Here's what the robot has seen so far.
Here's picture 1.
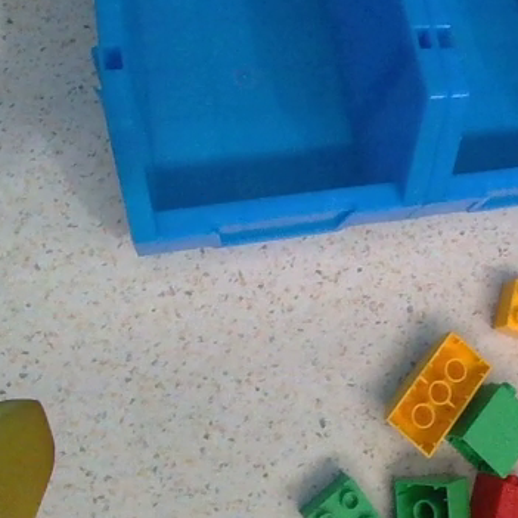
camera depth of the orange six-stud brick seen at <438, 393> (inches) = 12.8
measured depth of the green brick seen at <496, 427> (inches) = 12.3
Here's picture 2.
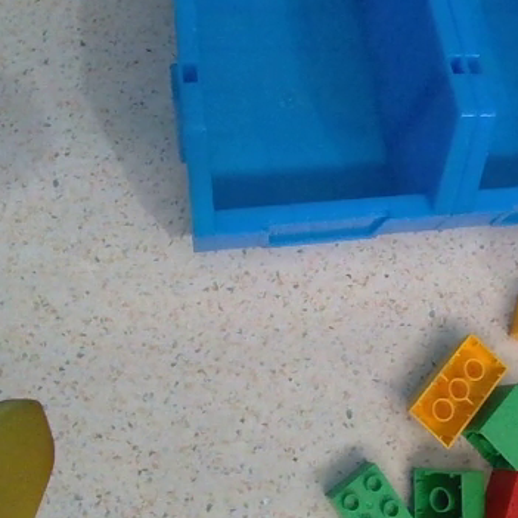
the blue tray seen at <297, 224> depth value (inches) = 12.8
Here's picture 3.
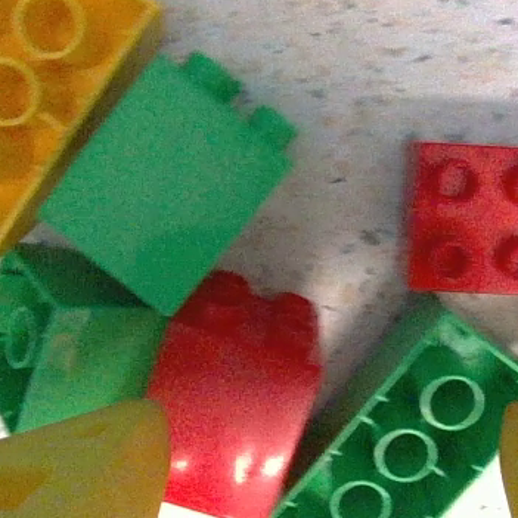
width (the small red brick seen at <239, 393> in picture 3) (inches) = 1.2
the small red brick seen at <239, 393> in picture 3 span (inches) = 1.8
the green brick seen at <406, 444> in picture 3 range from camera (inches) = 5.2
